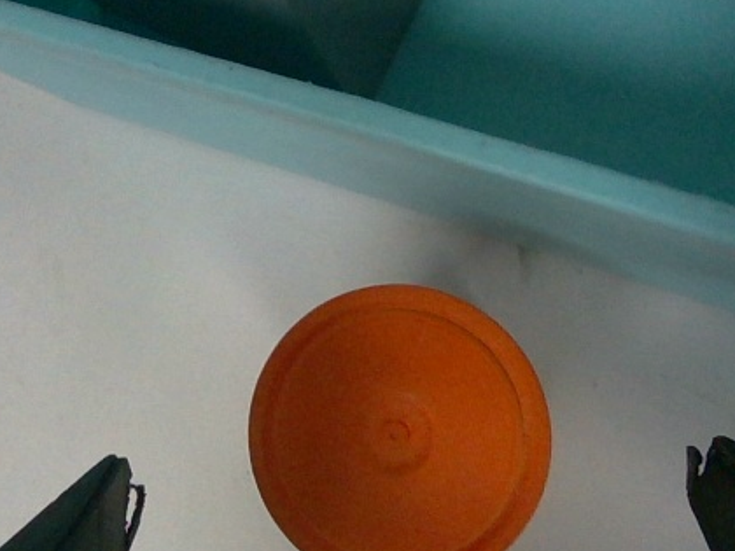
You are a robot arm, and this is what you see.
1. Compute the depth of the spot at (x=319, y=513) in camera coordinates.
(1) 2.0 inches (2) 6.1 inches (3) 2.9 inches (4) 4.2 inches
4
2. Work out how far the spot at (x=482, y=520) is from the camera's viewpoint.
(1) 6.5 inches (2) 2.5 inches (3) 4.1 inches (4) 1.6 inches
3
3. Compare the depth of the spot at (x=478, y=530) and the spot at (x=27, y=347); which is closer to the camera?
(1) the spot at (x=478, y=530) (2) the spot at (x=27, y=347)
1
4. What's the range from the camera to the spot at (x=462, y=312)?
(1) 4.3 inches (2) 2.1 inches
1
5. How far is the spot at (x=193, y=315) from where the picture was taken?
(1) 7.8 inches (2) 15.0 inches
1
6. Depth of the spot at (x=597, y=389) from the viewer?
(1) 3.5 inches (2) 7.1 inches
2
